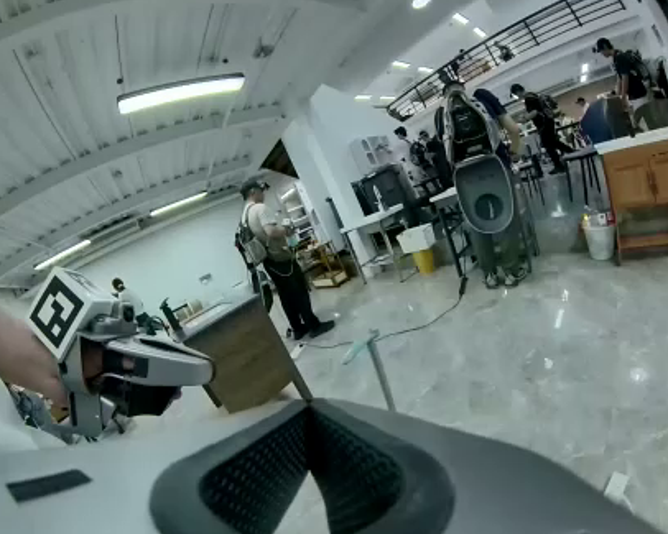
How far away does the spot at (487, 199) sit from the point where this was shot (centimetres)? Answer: approximately 149.8cm
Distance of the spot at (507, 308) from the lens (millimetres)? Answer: approximately 1425mm
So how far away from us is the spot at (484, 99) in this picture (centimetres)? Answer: approximately 133.6cm
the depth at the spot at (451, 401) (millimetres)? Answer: approximately 986mm
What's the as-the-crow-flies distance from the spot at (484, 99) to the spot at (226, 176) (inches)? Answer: approximately 164.3in
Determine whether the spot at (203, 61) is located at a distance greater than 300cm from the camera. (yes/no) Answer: no
